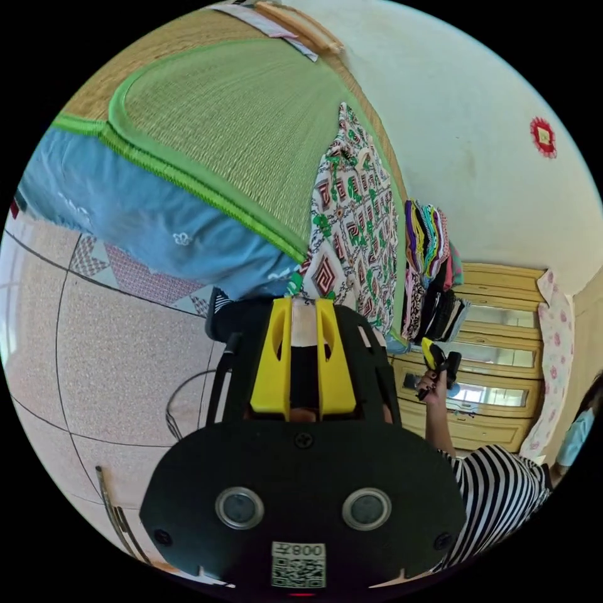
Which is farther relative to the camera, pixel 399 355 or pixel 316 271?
pixel 399 355

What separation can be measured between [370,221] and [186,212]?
0.549m

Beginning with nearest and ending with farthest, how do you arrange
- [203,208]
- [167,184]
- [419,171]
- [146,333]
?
[167,184], [203,208], [146,333], [419,171]

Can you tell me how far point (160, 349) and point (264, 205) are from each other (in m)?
0.880

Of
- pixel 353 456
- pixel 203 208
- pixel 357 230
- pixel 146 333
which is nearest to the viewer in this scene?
pixel 353 456

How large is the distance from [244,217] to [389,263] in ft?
2.349

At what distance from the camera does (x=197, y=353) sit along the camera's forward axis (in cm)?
83.9

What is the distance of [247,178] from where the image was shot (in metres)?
0.187

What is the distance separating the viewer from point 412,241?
1.105m

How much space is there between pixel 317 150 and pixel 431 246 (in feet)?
3.820

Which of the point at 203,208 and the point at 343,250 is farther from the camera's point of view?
the point at 343,250

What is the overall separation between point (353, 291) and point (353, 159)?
407 mm

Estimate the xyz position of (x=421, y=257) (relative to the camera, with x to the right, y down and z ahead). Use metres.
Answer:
(0.915, -0.378, 1.164)

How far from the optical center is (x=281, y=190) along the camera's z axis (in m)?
0.233

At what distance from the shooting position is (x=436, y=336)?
1.494 meters

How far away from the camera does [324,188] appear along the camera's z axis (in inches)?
11.55

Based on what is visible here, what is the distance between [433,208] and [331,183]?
1.350m

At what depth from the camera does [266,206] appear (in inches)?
8.51

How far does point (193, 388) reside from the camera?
2.687ft

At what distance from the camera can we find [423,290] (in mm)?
1371

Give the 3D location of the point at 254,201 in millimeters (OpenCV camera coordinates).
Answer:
(-65, -136, 201)

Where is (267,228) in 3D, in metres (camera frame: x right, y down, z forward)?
(-0.050, -0.108, 0.226)

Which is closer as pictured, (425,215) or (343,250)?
(343,250)
